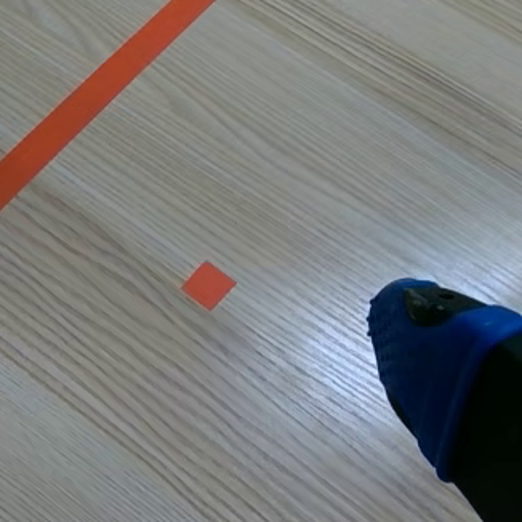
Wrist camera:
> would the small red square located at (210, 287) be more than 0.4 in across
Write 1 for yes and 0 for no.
1
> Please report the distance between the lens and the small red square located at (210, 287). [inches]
approximately 12.5 in
